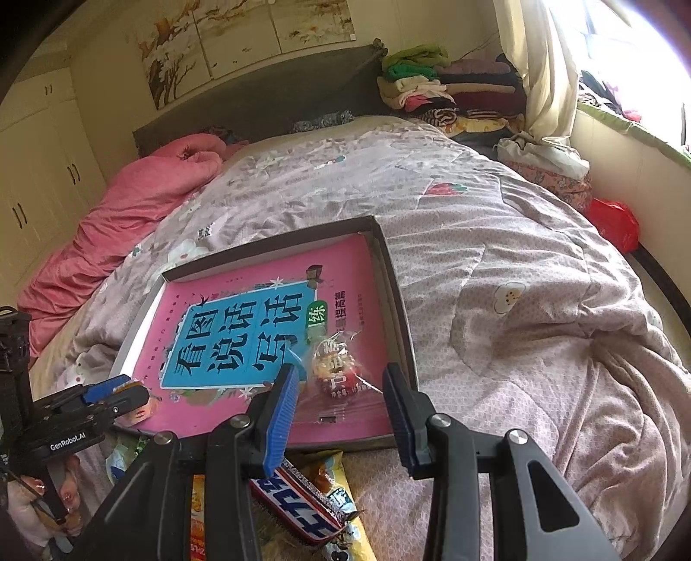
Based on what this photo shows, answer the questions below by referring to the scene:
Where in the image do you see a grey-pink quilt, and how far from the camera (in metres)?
[497, 259], 0.221 metres

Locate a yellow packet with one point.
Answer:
(346, 535)

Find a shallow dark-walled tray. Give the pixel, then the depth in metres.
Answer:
(400, 302), 0.188 metres

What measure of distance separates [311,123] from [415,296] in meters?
1.72

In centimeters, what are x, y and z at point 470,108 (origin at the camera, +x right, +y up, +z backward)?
(77.4, 117.3, -114.9)

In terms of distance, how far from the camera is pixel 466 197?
0.34m

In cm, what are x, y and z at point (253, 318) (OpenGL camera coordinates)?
(-8.6, -1.6, -24.9)

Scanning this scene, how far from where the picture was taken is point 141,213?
59.3cm

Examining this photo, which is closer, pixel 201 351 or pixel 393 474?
pixel 393 474

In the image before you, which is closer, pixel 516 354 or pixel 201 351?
pixel 516 354

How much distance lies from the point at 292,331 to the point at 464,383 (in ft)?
0.49

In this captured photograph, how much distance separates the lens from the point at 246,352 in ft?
0.73

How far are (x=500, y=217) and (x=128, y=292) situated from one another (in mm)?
596

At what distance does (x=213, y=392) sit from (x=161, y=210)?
756 millimetres

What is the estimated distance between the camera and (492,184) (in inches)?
14.62

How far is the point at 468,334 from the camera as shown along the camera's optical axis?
0.19 metres

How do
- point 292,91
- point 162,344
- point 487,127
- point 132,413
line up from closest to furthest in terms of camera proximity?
point 132,413
point 162,344
point 487,127
point 292,91

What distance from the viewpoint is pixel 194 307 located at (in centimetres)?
28.8

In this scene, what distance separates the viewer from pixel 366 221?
0.28 m

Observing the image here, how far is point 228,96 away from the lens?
144.0 cm
